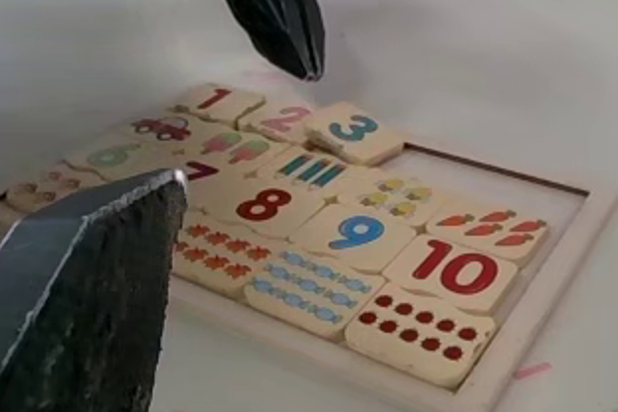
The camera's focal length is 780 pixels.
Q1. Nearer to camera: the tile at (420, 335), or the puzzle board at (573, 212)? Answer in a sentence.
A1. Comparing the tile at (420, 335) and the puzzle board at (573, 212), the smaller distance from the camera belongs to the tile.

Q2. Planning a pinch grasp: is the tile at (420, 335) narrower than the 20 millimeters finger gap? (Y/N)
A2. N.

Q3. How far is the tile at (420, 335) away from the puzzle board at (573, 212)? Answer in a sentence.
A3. The distance of the tile at (420, 335) from the puzzle board at (573, 212) is about 3 inches.

